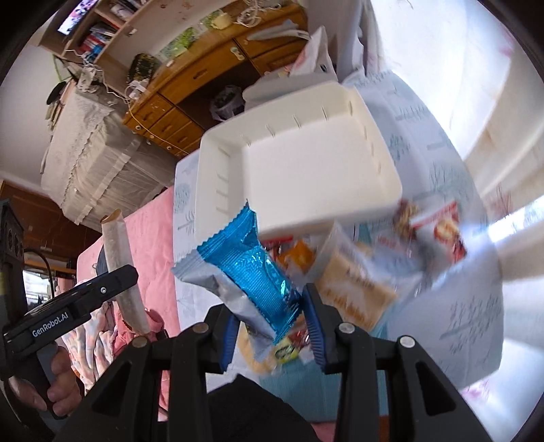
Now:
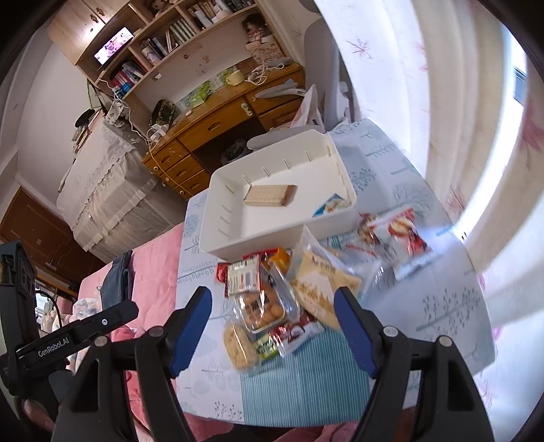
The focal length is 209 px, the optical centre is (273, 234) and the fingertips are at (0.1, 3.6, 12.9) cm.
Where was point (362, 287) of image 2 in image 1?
[399, 298]
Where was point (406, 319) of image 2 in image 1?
[433, 326]
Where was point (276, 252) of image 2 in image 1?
[292, 241]
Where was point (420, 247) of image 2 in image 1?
[461, 255]
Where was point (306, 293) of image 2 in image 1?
[332, 298]
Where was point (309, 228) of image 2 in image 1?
[340, 223]
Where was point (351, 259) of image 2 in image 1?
[386, 261]
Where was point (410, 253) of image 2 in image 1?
[452, 263]
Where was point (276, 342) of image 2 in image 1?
[297, 348]
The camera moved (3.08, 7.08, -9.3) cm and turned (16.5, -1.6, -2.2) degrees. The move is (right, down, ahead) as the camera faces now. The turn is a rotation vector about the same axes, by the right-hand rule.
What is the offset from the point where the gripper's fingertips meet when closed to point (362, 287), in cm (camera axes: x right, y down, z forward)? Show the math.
In image 1: (399, 298)
Lens distortion: too large to triangulate
Estimated depth ≈ 27.4 cm
Right of the camera ≈ 12.9 cm
Down from the camera ≈ 7.7 cm
From the fingertips = (right, down, depth) - fingertips = (12.9, 7.7, 27.4) - (0.1, 3.6, 12.9) = (12.8, 4.1, 14.5) cm
Between the fingers? no
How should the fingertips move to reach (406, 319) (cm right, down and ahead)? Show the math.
In image 1: (433, 326)
Lens distortion: too large to triangulate
Estimated depth ≈ 26.0 cm
Right of the camera ≈ 21.1 cm
Down from the camera ≈ 13.5 cm
From the fingertips = (right, down, depth) - fingertips = (21.1, 13.5, 26.0) - (0.1, 3.6, 12.9) = (21.0, 9.9, 13.1) cm
Between the fingers? no
